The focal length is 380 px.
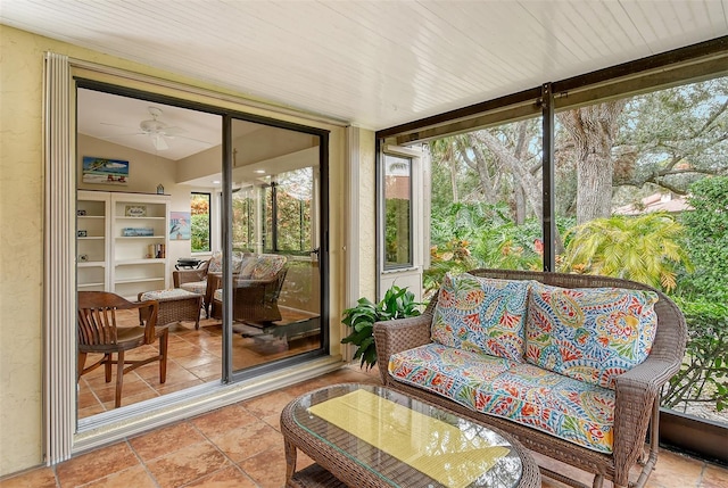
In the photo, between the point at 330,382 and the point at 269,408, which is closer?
the point at 269,408

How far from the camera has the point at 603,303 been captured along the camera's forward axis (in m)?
2.05

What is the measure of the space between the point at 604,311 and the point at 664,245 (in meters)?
0.88

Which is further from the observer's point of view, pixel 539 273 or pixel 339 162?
pixel 339 162

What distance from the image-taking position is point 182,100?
107 inches

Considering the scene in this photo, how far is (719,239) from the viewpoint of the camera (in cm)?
228

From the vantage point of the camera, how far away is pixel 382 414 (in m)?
1.80

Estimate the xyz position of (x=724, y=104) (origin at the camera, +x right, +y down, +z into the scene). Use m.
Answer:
(2.15, -0.84, 2.29)

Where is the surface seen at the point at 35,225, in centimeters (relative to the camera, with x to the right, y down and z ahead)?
(-183, -10, 213)

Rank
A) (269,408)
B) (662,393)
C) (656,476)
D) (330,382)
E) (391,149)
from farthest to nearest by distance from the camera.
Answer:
(391,149)
(330,382)
(269,408)
(662,393)
(656,476)

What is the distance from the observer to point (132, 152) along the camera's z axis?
264 inches

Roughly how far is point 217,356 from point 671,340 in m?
3.72

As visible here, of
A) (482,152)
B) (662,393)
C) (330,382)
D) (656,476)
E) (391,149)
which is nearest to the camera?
(656,476)

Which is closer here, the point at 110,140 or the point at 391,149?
the point at 391,149

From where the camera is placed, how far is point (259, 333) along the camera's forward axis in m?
3.42

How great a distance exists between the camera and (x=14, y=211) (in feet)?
6.79

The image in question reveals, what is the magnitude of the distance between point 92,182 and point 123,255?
4.20 ft

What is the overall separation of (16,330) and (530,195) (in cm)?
526

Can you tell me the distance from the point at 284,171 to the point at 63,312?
6.45ft

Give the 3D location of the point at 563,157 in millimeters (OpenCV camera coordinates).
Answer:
(2108, -913, 4035)

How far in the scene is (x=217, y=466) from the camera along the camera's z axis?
84.1 inches

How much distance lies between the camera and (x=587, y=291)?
2.18 meters

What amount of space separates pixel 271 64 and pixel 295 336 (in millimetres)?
2355
